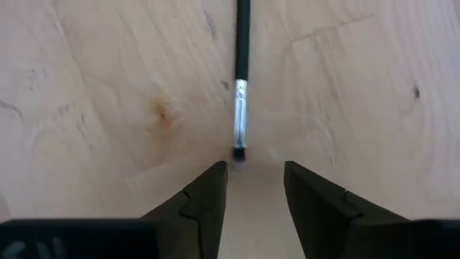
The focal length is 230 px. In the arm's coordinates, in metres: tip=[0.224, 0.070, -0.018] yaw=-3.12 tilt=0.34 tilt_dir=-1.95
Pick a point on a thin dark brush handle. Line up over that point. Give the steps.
Thin dark brush handle: at (241, 20)
Spot straight below the gripper: (254, 169)
Error right in the image ~ -0.008 m
Error up in the image ~ 0.065 m
Image right, in the arm's axes = (cos(yaw), sin(yaw)) = (cos(-3.12), sin(-3.12)) = (-1.000, -0.022)
Image up, in the arm's axes = (-sin(yaw), cos(yaw)) = (0.022, -1.000)
Move = error right * image right + error up * image up = -0.008 * (-1.000, -0.022) + 0.065 * (0.022, -1.000) = (0.009, -0.065) m
Target = tip + move = (0.224, 0.070) + (0.009, -0.065) = (0.233, 0.005) m
Length of the move = sqrt(0.009**2 + (-0.065)**2) = 0.066 m
Lined up before the move (within 0.02 m)? 0.066 >= 0.02, so no
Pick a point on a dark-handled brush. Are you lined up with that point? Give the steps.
Dark-handled brush: at (240, 85)
Spot straight below the gripper: (254, 169)
Error right in the image ~ -0.008 m
Error up in the image ~ 0.038 m
Image right, in the arm's axes = (cos(yaw), sin(yaw)) = (cos(-3.12), sin(-3.12)) = (-1.000, -0.022)
Image up, in the arm's axes = (-sin(yaw), cos(yaw)) = (0.022, -1.000)
Move = error right * image right + error up * image up = -0.008 * (-1.000, -0.022) + 0.038 * (0.022, -1.000) = (0.009, -0.038) m
Target = tip + move = (0.224, 0.070) + (0.009, -0.038) = (0.233, 0.032) m
Length of the move = sqrt(0.009**2 + (-0.038)**2) = 0.039 m
Lined up (within 0.02 m)? 0.039 >= 0.02, so no
